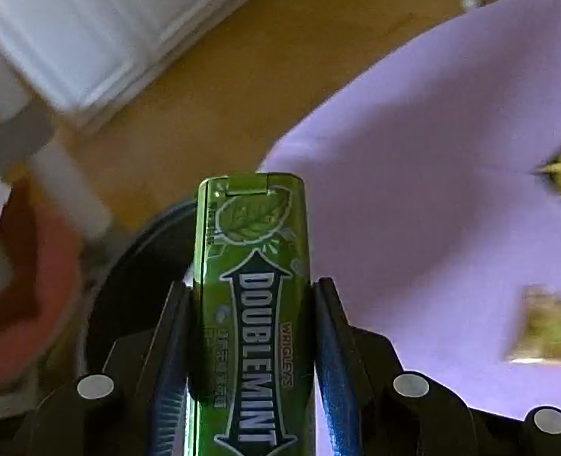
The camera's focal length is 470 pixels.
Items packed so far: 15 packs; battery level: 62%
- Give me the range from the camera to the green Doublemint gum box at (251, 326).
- 4.3 in
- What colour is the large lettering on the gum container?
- White
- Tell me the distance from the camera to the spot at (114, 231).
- 34.4 in
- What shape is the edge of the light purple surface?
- The edge of the light purple surface is curved.
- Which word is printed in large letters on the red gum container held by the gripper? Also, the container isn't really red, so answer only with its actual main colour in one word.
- Green
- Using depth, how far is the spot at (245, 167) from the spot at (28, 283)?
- 28.0 in
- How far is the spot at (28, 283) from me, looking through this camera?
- 26.8 in
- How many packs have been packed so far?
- 15 packs
